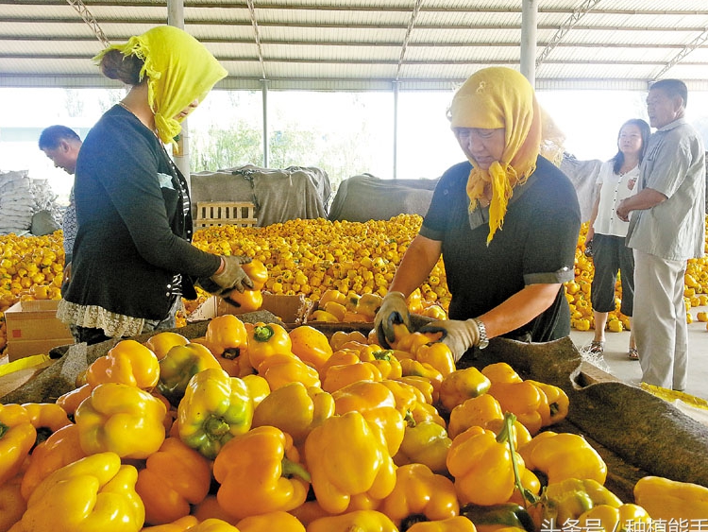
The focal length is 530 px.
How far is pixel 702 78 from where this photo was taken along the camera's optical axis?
18.0m

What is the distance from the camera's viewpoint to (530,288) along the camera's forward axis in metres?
2.20

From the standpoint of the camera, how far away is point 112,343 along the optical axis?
1.99m

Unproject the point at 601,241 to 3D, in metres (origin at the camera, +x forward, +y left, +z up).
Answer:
(5.76, -2.67, 0.26)

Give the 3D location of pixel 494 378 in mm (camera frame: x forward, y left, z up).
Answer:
(1691, -444, -356)

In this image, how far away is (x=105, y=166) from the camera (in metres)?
2.11

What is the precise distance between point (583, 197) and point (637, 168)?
602 cm

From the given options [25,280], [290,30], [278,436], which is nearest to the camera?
[278,436]

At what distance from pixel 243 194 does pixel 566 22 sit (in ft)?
33.4

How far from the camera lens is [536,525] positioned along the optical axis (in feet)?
3.36

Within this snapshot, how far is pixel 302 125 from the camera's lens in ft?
67.2

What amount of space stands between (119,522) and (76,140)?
4068 millimetres

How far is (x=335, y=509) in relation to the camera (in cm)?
100

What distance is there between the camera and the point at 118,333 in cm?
233

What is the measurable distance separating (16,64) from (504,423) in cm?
1921

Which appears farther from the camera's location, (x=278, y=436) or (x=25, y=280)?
(x=25, y=280)

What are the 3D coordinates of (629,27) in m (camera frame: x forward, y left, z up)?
(14.99, -7.70, 6.66)

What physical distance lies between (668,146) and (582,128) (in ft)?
54.2

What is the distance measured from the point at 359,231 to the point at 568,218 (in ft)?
20.3

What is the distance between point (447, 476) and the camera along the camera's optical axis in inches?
47.7

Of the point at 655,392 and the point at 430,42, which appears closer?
the point at 655,392

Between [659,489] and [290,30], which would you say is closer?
[659,489]

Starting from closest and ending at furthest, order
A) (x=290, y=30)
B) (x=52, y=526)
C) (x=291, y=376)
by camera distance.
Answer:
(x=52, y=526)
(x=291, y=376)
(x=290, y=30)
